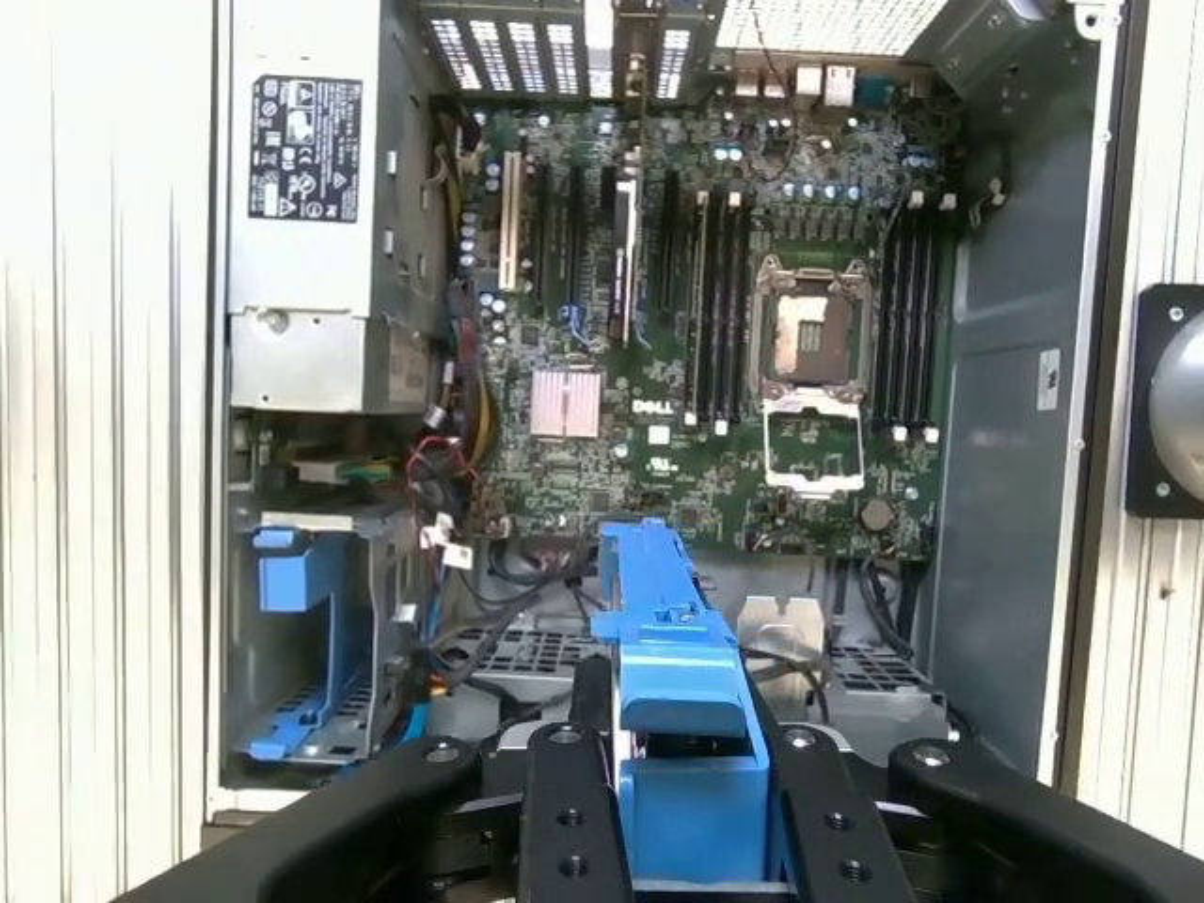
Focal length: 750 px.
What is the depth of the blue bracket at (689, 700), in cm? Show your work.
Actual span ≈ 2.0 cm
Edges: (620, 711), (750, 691)
Span in pixels = √((750 - 620)² + (711 - 691)²) = 132 px
Distance from the camera = focal length · actual span / span in pixels = 750 · 2.0 / 132 = 11.4 cm
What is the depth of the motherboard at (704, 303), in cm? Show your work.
Actual span ≈ 29.1 cm
Edges: (697, 548), (710, 106)
Span in pixels = √((710 - 697)² + (548 - 106)²) = 442 px
Distance from the camera = focal length · actual span / span in pixels = 750 · 29.1 / 442 = 49.4 cm
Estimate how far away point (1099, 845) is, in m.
0.086
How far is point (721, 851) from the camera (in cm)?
10.4
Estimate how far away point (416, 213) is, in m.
0.415
